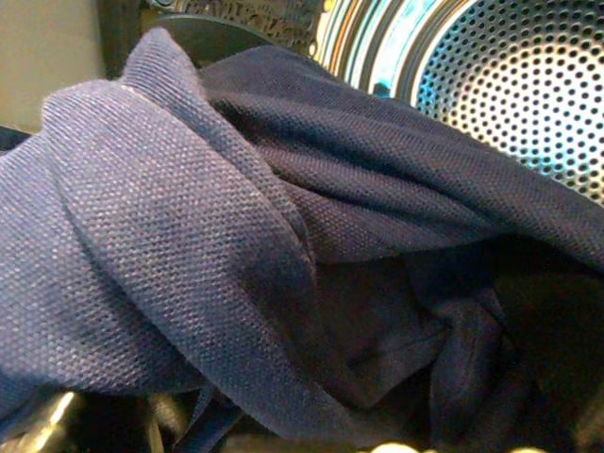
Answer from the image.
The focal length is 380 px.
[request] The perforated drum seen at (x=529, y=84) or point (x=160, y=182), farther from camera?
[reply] the perforated drum seen at (x=529, y=84)
